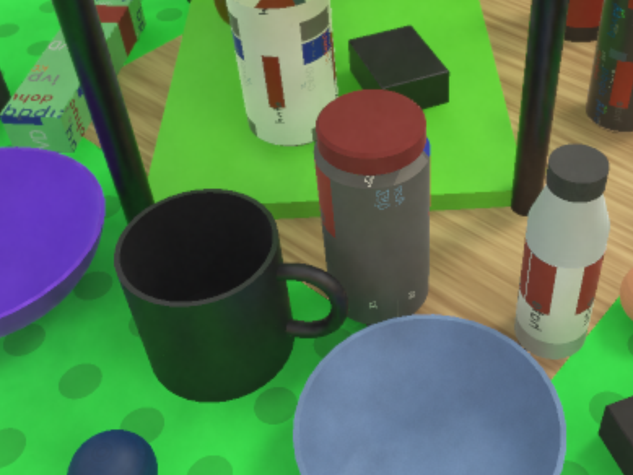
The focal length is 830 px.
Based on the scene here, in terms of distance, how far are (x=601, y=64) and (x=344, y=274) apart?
0.264 metres

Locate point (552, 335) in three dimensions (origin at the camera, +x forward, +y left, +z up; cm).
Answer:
(46.3, -13.4, -5.6)

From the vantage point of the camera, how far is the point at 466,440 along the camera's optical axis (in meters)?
0.444

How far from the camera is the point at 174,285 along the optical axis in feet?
1.701

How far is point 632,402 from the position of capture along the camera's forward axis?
1.381 ft

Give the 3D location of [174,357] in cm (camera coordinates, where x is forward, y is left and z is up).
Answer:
(45.5, 7.4, -6.3)

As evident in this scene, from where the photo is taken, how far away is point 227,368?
461mm

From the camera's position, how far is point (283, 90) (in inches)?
22.29

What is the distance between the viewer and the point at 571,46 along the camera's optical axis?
2.296 ft

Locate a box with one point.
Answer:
(56, 87)

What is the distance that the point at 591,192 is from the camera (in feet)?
1.286

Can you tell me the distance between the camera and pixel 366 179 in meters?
0.421

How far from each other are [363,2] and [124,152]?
0.316 metres

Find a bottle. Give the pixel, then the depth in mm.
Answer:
(563, 252), 414 mm
